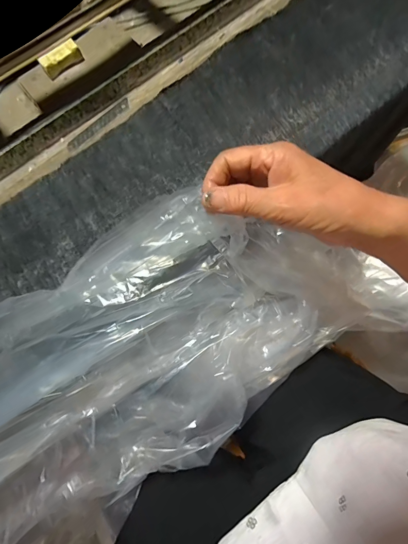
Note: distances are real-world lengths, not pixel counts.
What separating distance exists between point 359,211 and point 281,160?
0.066 m

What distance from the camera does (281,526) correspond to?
0.910 feet

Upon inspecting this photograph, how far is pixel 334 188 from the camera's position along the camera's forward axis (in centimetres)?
21.6

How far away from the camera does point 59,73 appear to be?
37.4 centimetres

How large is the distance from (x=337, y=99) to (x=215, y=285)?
26.9 cm

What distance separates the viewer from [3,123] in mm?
391

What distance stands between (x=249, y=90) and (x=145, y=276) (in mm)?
261

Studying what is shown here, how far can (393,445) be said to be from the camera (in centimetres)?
26.0

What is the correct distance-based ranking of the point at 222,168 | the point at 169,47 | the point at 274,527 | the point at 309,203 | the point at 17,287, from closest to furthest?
the point at 309,203
the point at 222,168
the point at 274,527
the point at 17,287
the point at 169,47

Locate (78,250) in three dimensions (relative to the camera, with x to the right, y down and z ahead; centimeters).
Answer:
(-13.6, -2.3, 33.5)

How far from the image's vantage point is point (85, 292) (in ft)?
1.034

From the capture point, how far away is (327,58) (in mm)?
382

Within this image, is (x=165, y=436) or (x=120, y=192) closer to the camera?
(x=120, y=192)

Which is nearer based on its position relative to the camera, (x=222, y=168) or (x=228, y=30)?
(x=222, y=168)

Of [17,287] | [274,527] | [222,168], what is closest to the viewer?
[222,168]

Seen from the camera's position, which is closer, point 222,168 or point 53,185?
point 222,168

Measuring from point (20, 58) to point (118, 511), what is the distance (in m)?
0.516

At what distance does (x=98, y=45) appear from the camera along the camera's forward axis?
0.386 metres

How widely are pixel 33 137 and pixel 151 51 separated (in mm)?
173

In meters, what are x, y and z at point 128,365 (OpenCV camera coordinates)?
(-0.082, 0.103, 0.336)

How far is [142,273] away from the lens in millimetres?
319

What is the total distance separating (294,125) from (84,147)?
249 mm

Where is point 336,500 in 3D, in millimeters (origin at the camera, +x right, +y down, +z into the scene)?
(115, 198, 267)
